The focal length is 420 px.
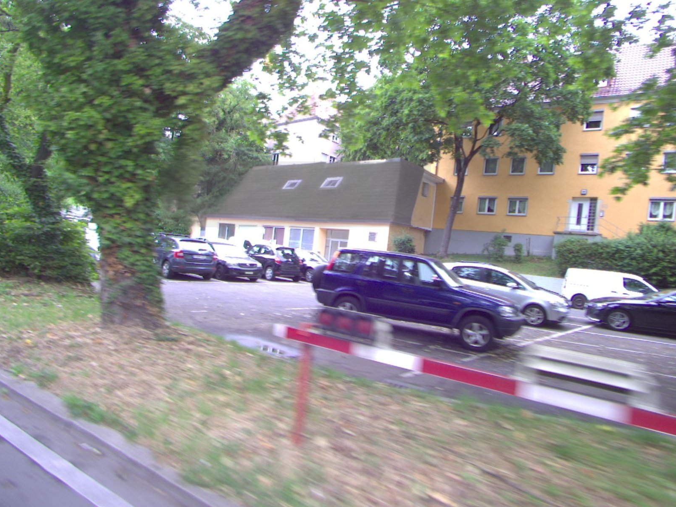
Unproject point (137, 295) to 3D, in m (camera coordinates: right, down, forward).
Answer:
(-2.28, 0.46, 4.80)

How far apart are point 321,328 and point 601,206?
24.4 meters

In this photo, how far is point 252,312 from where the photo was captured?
9.73 meters

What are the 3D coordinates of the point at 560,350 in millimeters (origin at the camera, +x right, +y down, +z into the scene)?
(4692, 1964, 8559)

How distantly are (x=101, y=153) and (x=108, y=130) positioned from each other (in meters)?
0.25

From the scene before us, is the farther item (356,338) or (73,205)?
(356,338)

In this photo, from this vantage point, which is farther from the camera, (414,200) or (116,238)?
(414,200)

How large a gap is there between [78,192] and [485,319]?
6783 mm

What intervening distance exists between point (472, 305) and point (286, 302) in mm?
5855

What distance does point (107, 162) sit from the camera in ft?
14.9

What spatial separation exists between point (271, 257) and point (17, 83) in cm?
1391

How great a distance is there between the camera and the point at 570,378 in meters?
6.34

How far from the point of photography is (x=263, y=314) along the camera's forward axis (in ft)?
31.6

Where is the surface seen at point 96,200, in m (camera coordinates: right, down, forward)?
(-2.55, -0.54, 4.52)

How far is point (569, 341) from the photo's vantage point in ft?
32.3

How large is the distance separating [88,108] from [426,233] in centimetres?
2919

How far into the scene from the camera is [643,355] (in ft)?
29.1

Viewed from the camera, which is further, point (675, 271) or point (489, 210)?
point (489, 210)

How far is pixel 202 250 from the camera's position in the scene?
1492cm

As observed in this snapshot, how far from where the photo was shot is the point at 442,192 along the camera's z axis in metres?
31.6

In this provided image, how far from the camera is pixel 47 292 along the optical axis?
293 inches

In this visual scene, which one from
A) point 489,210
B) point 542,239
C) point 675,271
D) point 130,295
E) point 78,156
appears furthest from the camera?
point 489,210

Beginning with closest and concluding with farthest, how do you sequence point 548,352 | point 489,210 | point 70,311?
point 70,311
point 548,352
point 489,210
